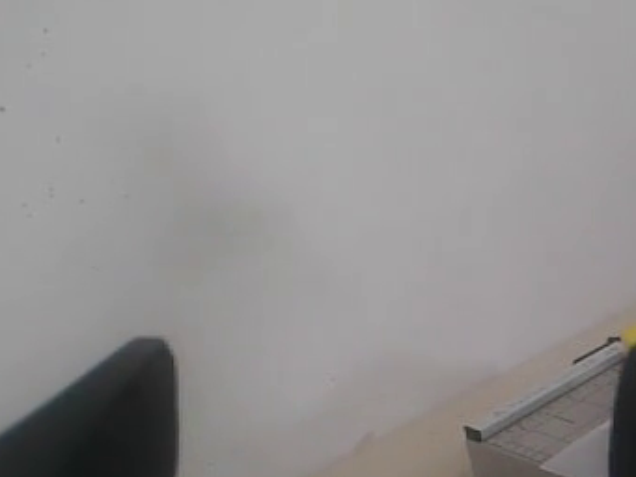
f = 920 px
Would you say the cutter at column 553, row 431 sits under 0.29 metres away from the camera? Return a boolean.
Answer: False
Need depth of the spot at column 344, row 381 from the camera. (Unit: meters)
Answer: About 0.806 metres
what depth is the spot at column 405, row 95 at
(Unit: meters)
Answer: About 0.825 metres
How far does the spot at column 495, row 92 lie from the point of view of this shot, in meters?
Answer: About 0.869 metres
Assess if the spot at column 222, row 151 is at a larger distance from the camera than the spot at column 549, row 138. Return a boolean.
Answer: False
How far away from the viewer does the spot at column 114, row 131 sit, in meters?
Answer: About 0.723 metres
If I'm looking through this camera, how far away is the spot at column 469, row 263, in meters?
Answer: About 0.861 metres
